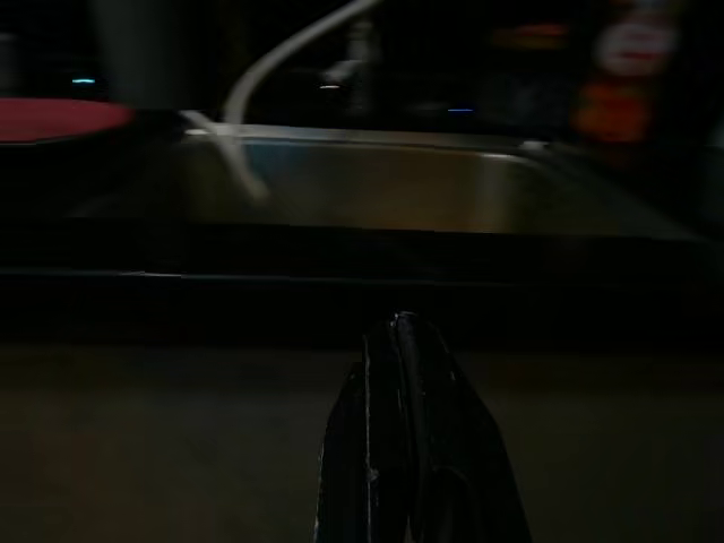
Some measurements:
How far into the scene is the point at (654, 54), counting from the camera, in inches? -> 22.4 in
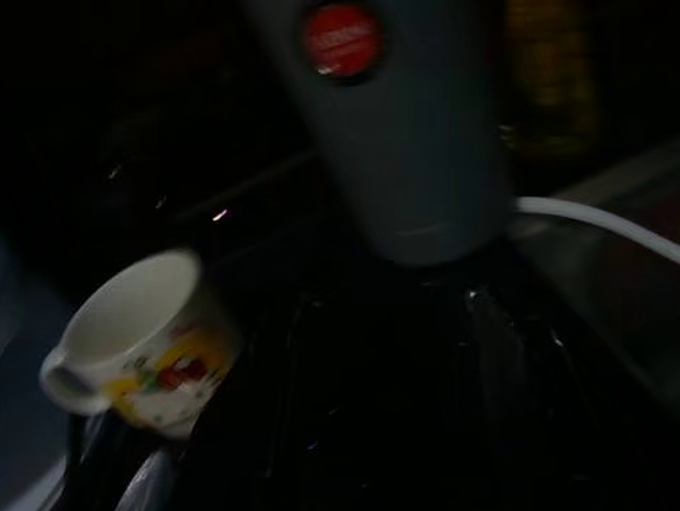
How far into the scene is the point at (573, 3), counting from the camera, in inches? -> 13.4 in
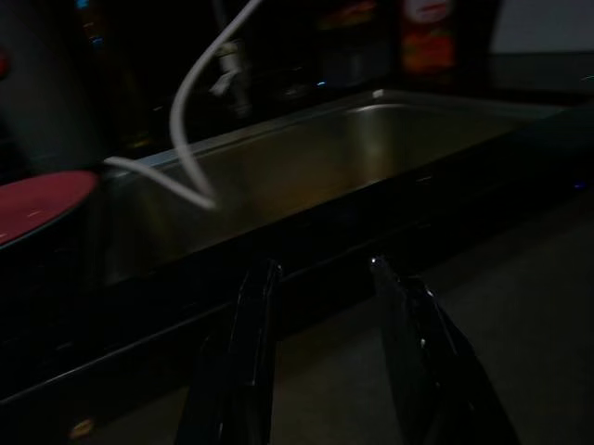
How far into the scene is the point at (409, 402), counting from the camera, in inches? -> 3.1 in
